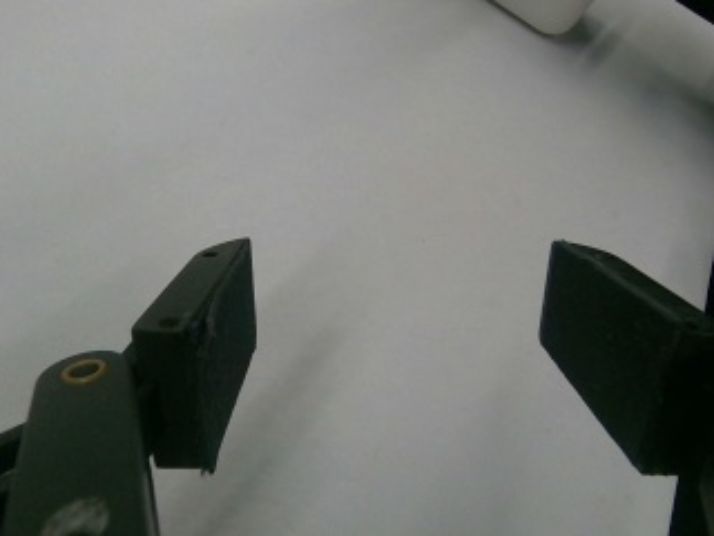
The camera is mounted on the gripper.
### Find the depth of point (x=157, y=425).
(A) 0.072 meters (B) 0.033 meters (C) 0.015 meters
A

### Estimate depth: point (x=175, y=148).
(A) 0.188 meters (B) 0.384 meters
A

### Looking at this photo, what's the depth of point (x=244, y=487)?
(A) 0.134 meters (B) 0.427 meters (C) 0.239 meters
A

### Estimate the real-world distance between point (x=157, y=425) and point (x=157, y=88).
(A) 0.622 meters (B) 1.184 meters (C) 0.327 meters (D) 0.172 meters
D

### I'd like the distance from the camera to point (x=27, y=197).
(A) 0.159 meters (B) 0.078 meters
A

